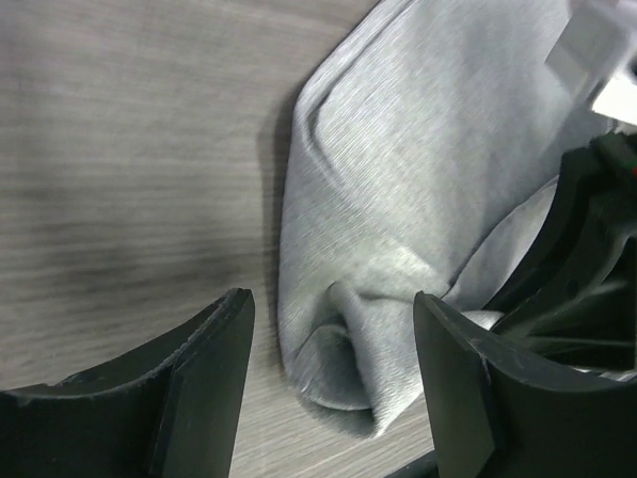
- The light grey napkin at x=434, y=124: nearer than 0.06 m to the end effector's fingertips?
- no
